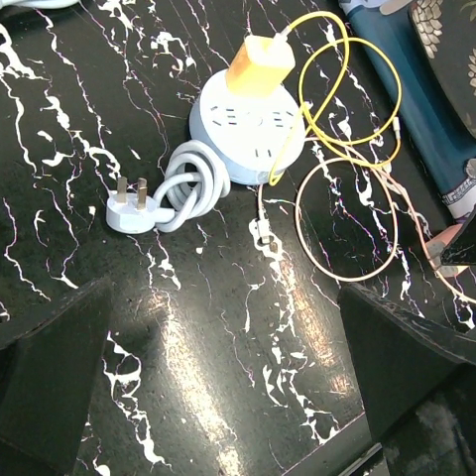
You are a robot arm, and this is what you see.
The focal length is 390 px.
Operator question: is the yellow plug located at (x=264, y=61) to the gripper's left in this view?
No.
Along the tool's pointing axis, how far past the tip is the yellow plug located at (x=264, y=61)?
21.3 centimeters or so.
